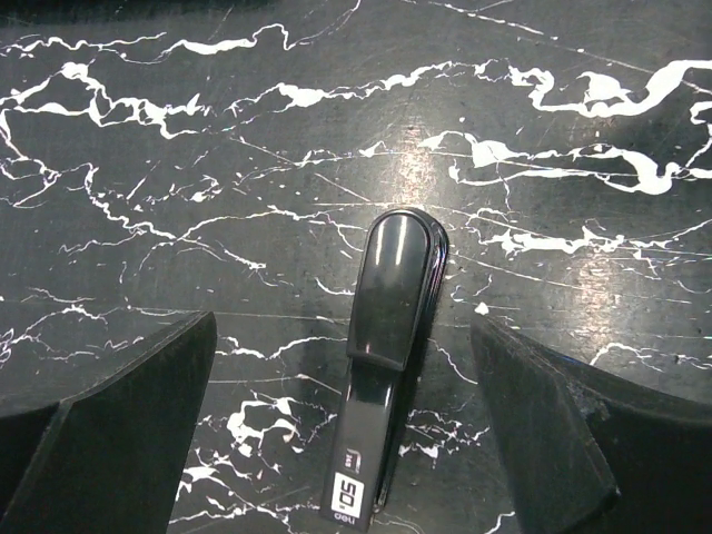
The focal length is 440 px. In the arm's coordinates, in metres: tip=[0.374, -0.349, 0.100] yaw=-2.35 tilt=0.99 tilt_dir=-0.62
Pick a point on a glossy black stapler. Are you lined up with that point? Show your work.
Glossy black stapler: at (406, 241)
Going straight down, the gripper lands at: (358, 322)
Error right in the image ≈ 0.020 m
Error up in the image ≈ 0.031 m
Image right, in the arm's axes = (cos(yaw), sin(yaw)) = (cos(-2.35), sin(-2.35)) = (-0.703, -0.711)
Image up, in the arm's axes = (-sin(yaw), cos(yaw)) = (0.711, -0.703)
Move = error right × image right + error up × image up = 0.020 × (-0.703, -0.711) + 0.031 × (0.711, -0.703) = (0.008, -0.036) m
Target = tip + move = (0.374, -0.349) + (0.008, -0.036) = (0.382, -0.385) m
Distance to move = √(0.008² + (-0.036)²) = 0.037 m
Lined up (within 0.02 m)? 0.037 ≥ 0.02, so no
